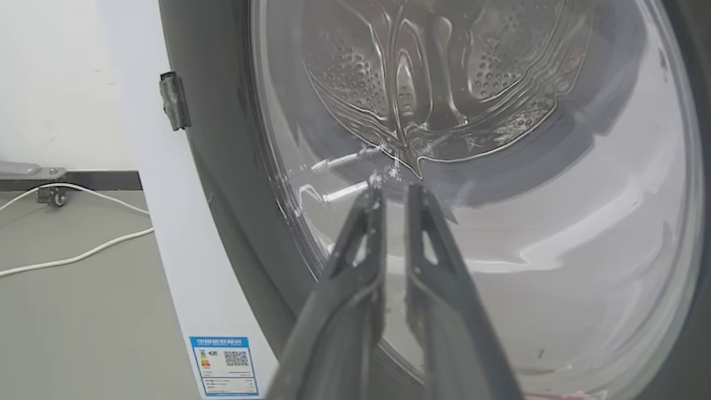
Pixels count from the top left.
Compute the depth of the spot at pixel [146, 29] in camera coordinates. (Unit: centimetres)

Maybe 41.0 cm.

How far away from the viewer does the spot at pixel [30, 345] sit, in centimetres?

82.3 cm from the camera.

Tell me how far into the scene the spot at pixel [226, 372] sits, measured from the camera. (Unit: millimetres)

The depth is 641 mm.

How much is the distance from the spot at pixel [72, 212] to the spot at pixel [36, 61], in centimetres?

Roughly 33.3 cm.

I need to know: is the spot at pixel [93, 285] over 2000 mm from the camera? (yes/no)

No.

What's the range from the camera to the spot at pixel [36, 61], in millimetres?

Roughly 1044 mm.

